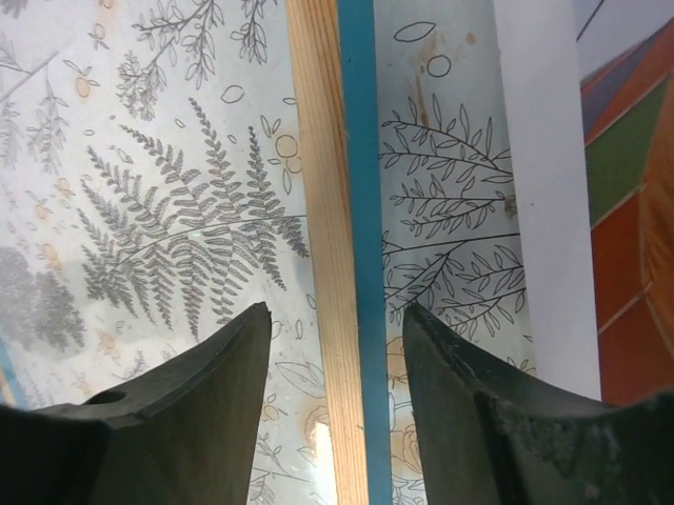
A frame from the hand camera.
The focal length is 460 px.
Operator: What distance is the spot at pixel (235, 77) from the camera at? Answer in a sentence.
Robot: The camera is separated from the spot at pixel (235, 77) by 15.3cm.
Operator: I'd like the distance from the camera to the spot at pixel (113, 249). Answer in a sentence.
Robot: The spot at pixel (113, 249) lies at roughly 22.4cm from the camera.
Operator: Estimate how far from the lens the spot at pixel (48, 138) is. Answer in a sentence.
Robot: Along the camera's viewing axis, the spot at pixel (48, 138) is 21.8cm out.
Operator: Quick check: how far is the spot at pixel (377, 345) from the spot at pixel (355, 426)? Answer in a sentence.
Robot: From the spot at pixel (377, 345) to the spot at pixel (355, 426) it is 4.4cm.
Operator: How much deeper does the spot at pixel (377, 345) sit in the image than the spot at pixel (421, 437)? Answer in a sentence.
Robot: From the viewpoint, the spot at pixel (377, 345) is farther than the spot at pixel (421, 437) by approximately 4.4cm.
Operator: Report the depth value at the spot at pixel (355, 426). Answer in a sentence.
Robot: The depth of the spot at pixel (355, 426) is 18.2cm.
